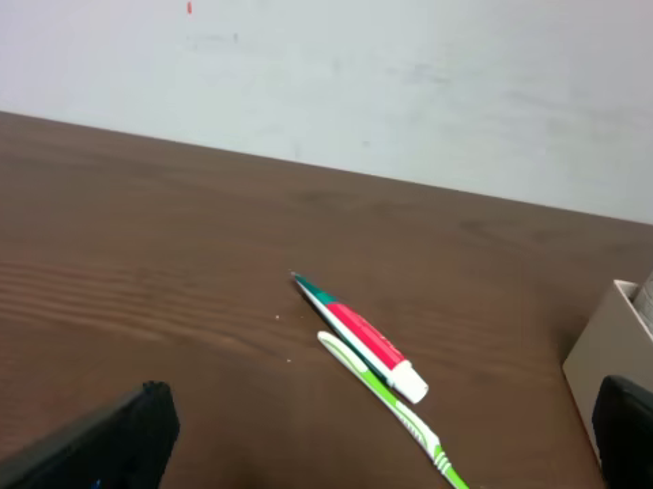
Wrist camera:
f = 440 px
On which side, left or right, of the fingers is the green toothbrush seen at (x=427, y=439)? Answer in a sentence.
With respect to the fingers, the green toothbrush seen at (x=427, y=439) is located on the right.
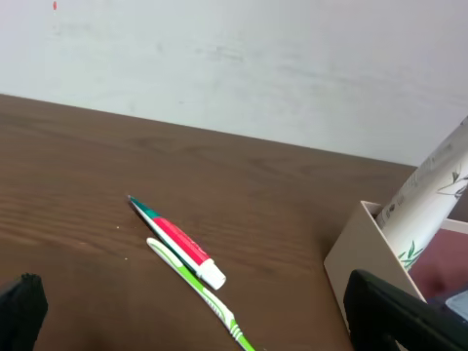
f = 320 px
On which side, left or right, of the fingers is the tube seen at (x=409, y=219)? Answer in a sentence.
With respect to the fingers, the tube seen at (x=409, y=219) is located on the right.
